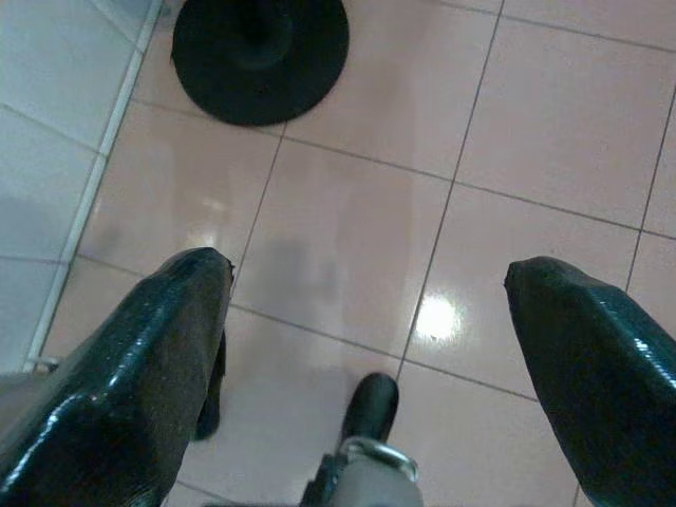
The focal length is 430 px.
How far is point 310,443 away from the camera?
63.3 centimetres

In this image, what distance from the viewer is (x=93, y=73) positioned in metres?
0.664

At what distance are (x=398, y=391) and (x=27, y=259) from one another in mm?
595

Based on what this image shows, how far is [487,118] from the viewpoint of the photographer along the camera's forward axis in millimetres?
669

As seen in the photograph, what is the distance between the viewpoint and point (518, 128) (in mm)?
663

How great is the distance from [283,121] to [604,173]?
0.503 metres

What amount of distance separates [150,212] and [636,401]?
0.742m

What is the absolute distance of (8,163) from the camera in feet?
1.859

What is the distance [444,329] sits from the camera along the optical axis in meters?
0.644

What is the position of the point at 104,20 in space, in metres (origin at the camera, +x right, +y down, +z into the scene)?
(-0.367, -0.352, 0.654)

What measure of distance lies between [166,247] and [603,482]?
0.713 m

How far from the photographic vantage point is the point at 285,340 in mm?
664

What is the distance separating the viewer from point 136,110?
721mm

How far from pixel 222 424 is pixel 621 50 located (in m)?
0.842

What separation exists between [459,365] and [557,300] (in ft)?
1.939

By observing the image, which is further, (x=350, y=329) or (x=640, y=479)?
(x=350, y=329)

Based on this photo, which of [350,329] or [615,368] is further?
[350,329]

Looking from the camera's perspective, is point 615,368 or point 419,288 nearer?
point 615,368

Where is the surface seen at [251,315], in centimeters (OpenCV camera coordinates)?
(-14.1, 10.5, 67.5)

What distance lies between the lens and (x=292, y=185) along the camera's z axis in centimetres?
69.0

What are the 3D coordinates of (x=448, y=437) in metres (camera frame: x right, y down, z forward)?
(0.155, 0.275, 0.619)
